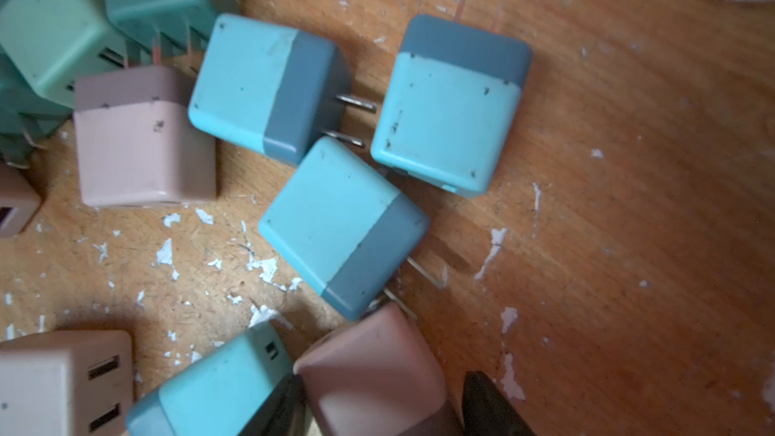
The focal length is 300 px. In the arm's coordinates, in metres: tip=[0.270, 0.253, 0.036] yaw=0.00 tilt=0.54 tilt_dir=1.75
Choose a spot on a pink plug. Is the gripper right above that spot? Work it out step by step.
Pink plug: pixel (382, 406)
Spot straight below the gripper: (385, 389)
Error right in the image ≈ 0.000 m
Error up in the image ≈ 0.002 m
Image right, in the arm's axes = (cos(yaw), sin(yaw)) = (cos(0.00), sin(0.00)) = (1.000, 0.000)
Image up, in the arm's axes = (-sin(yaw), cos(yaw)) = (0.000, 1.000)
Move = error right × image right + error up × image up = 0.000 × (1.000, 0.000) + 0.002 × (0.000, 1.000) = (0.000, 0.002) m
New position = tip + move = (0.270, 0.253) + (0.000, 0.002) = (0.270, 0.255) m
Length of the move = √(0.000² + 0.002²) = 0.002 m
Lined up (within 0.02 m)? 0.002 < 0.02, so yes
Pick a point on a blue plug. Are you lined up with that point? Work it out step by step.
Blue plug: pixel (211, 403)
Spot straight below the gripper: (385, 389)
Error right in the image ≈ -0.059 m
Error up in the image ≈ -0.007 m
Image right, in the arm's axes = (cos(yaw), sin(yaw)) = (cos(0.00), sin(0.00)) = (1.000, 0.000)
Image up, in the arm's axes = (-sin(yaw), cos(yaw)) = (0.000, 1.000)
Move = error right × image right + error up × image up = -0.059 × (1.000, 0.000) + (-0.007) × (0.000, 1.000) = (-0.059, -0.007) m
New position = tip + move = (0.270, 0.253) + (-0.059, -0.007) = (0.211, 0.246) m
Length of the move = √((-0.059)² + (-0.007)²) = 0.059 m
Lined up (within 0.02 m)? 0.059 ≥ 0.02, so no
